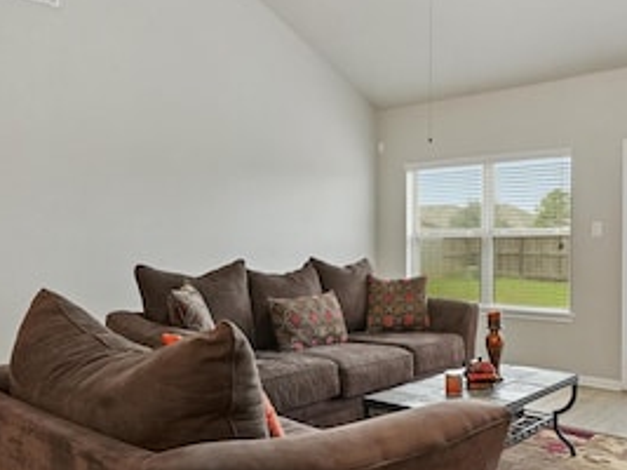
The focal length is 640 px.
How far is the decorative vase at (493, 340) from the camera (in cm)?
346.2
